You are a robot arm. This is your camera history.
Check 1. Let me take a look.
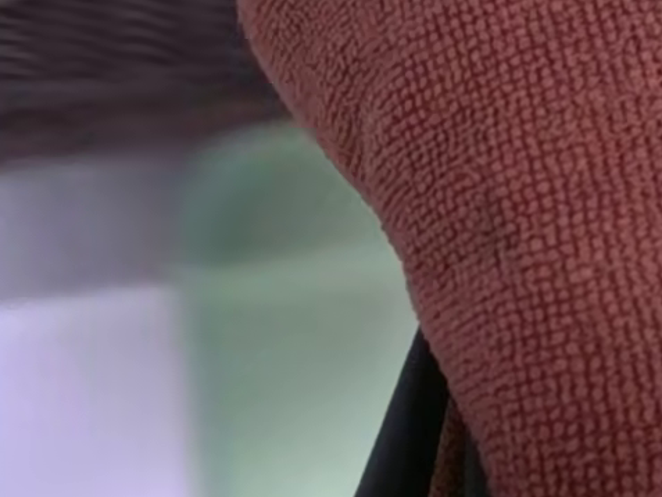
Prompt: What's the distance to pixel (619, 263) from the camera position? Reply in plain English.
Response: Somewhere near 7.1cm.

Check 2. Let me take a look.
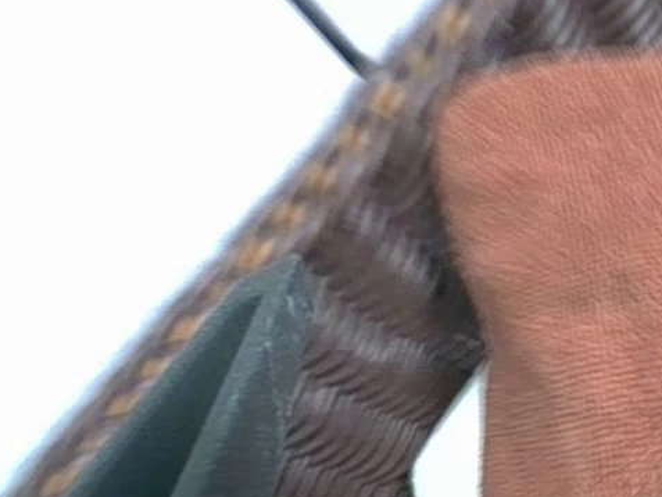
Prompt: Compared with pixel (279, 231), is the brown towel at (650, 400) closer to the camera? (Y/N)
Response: Y

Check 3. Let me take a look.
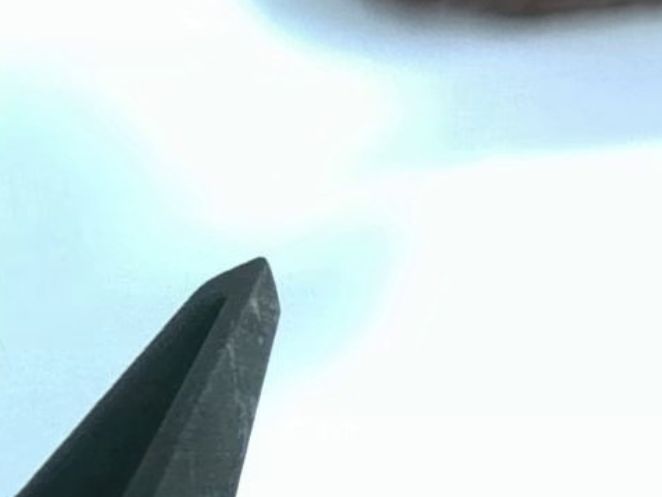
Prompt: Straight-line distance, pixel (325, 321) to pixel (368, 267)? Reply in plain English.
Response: About 2.4cm.

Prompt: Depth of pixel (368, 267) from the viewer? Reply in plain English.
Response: Roughly 32.2cm from the viewpoint.

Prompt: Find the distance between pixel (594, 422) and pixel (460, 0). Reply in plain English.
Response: ~14.6cm

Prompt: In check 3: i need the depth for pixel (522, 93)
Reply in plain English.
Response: 32.0cm.

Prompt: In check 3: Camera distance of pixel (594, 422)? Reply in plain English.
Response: 29.1cm from the camera.

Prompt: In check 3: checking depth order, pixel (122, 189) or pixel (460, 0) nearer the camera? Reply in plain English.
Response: Pixel (460, 0), by the look of it.

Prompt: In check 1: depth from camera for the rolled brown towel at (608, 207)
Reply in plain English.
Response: The rolled brown towel at (608, 207) sits about 7.2cm away.

